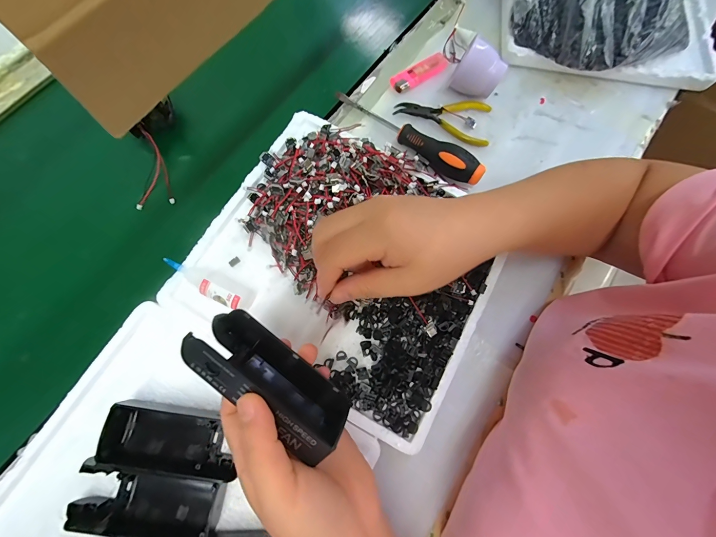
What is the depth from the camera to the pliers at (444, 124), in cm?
37.5
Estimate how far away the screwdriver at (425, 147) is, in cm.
35.2
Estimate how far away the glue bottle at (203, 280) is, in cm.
28.7
